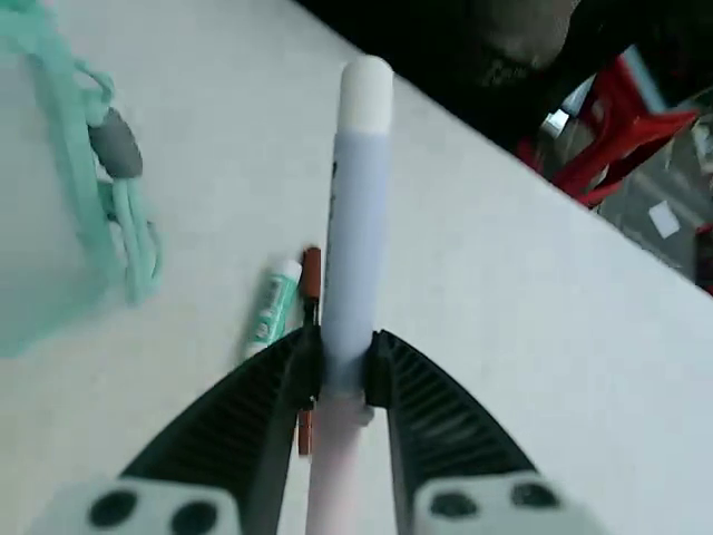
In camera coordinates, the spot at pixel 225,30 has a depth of 40.8 centimetres.
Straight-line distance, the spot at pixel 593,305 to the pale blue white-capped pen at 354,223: 37.6 centimetres.
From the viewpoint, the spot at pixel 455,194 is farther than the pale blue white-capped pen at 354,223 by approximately 29.5 centimetres.
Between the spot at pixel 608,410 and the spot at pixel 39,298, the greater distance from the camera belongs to the spot at pixel 608,410.
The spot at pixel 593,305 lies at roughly 43.6 centimetres from the camera.
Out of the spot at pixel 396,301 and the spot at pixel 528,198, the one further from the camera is the spot at pixel 528,198.
